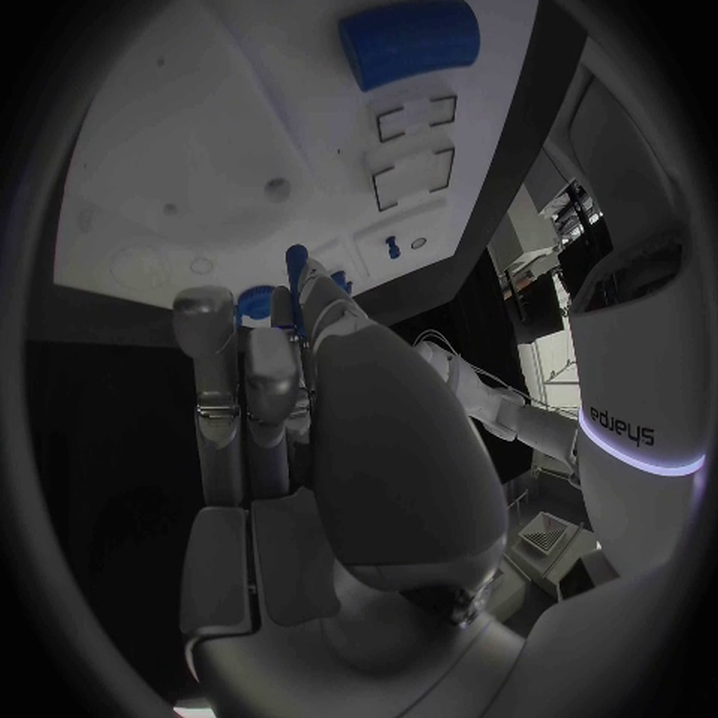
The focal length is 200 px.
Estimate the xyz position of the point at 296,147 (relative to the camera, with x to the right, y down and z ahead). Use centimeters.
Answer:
(-3.5, -10.3, 9.5)

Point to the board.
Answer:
[180, 135]

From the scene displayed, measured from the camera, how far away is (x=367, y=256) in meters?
0.247

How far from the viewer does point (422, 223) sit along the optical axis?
0.210 meters

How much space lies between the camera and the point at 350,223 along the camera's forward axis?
18.6 centimetres

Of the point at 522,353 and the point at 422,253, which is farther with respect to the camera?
the point at 522,353

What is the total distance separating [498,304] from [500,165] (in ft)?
4.724

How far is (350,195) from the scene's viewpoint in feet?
0.502

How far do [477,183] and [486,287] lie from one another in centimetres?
141.4

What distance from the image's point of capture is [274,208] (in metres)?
0.129

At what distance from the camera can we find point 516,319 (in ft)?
4.169

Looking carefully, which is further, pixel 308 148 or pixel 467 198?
pixel 467 198

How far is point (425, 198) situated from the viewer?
0.580ft

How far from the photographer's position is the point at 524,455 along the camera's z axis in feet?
3.468

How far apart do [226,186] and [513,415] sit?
0.657 metres

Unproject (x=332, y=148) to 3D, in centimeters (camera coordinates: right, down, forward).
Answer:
(-1.4, -11.4, 10.9)

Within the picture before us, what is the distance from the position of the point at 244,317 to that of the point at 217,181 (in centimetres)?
22.3

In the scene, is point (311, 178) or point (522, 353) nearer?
point (311, 178)
